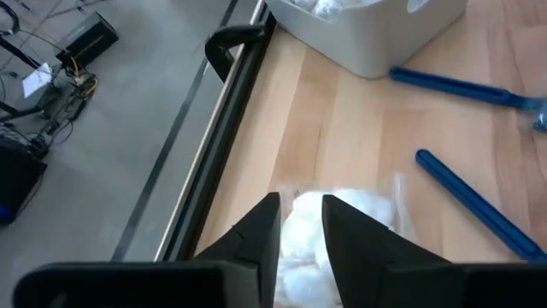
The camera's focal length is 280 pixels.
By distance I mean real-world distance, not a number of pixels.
<question>Distance between the point at <172, 17> and the point at <162, 138> please</question>
<answer>1326 mm</answer>
<question>Between the point at <153, 67> and the point at <162, 138>, which is further from where the shot was taken?</question>
<answer>the point at <153, 67></answer>
<question>What's the camera's distance to the point at <373, 252>?</question>
<answer>63 mm</answer>
<question>depth of the point at <316, 260></question>
<answer>175 mm</answer>
<question>Give me the depth of the point at <439, 93>.</question>
<answer>220 mm</answer>
<question>How do the point at <172, 17> and the point at <235, 246> compare, which is closer to the camera?</question>
<answer>the point at <235, 246></answer>
